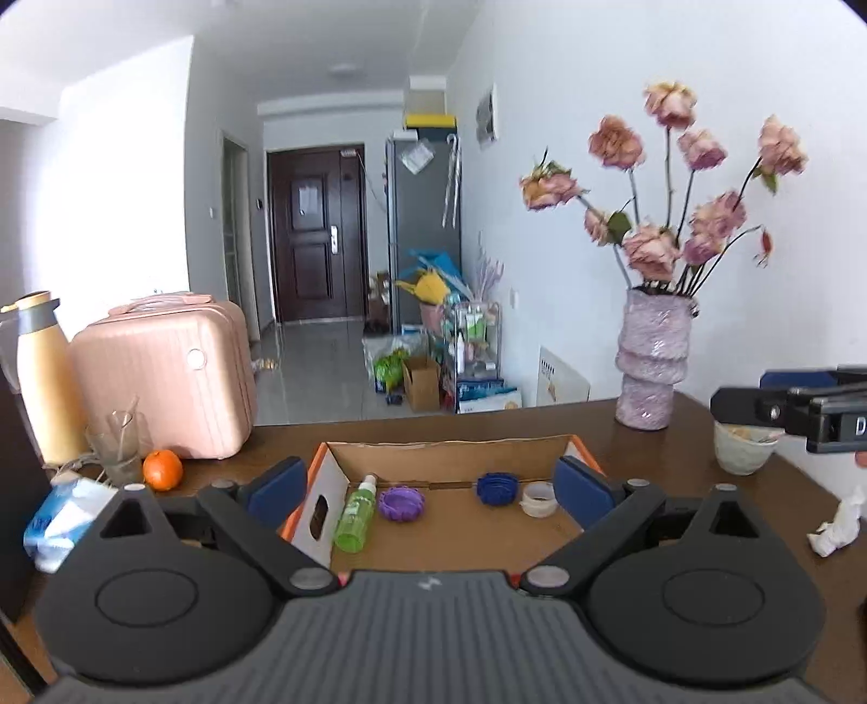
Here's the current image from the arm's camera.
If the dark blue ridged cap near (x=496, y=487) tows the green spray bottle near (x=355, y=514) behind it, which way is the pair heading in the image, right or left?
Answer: right
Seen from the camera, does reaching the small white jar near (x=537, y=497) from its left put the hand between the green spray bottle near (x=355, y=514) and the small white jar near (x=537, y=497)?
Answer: yes
